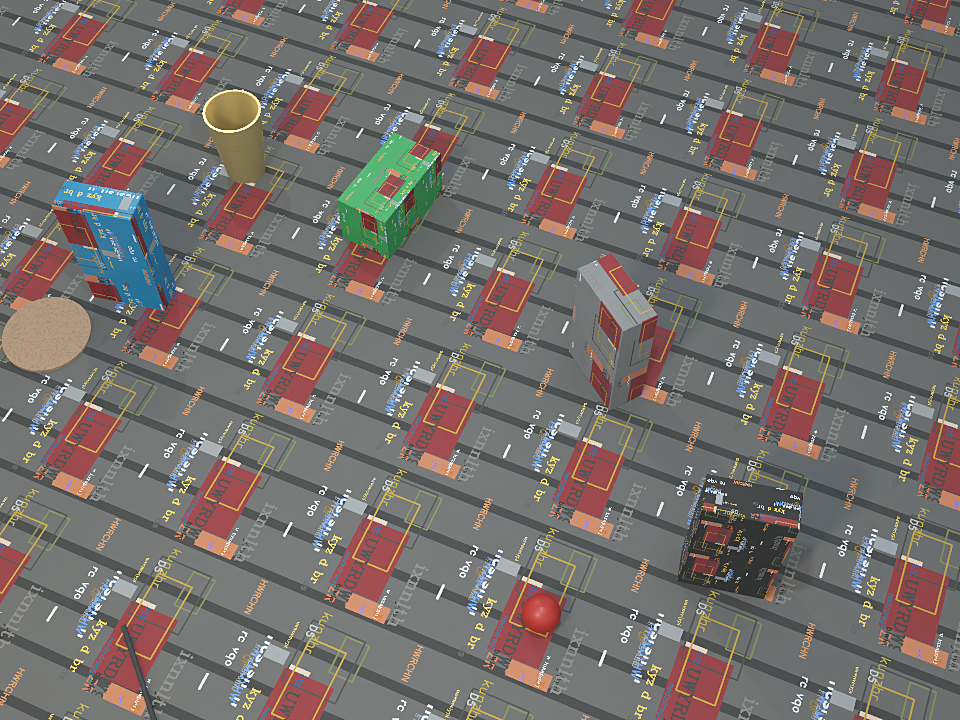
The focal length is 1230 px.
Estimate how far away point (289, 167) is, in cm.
158.0
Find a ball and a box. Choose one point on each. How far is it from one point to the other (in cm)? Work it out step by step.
Ball: at (541, 613), depth ≈ 122.1 cm
Box: at (739, 536), depth ≈ 116.0 cm
Gap across the image ≈ 20.2 cm
Depth gap = 122.1 - 116.0 = 6.1 cm
Straight-line distance = √(gap across the image² + depth gap²) = √(20.2² + 6.1²) = 21.1 cm
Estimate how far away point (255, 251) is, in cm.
150.9
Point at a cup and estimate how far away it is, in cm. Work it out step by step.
Pixel: (240, 143)
Edge pixels: (230, 90), (237, 182)
Size in the image = √((237 - 230)² + (182 - 90)²) = 92 px
Physical size ≈ 11.5 cm
Depth = focal length × physical size / size in the image = 1230 × 11.5 / 92 = 153.8 cm
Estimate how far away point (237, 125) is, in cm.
154.8
